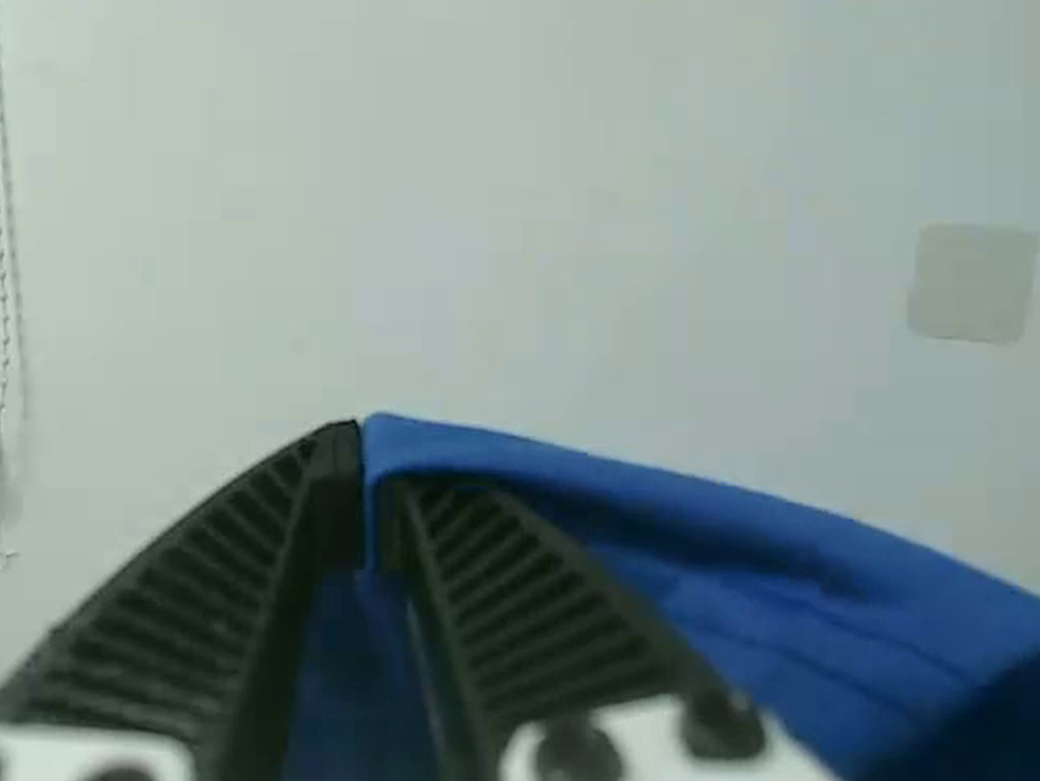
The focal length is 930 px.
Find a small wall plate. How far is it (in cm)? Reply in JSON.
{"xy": [972, 283], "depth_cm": 51.0}
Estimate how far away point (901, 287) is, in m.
0.515
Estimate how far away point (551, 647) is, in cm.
8.9
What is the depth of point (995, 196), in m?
0.503
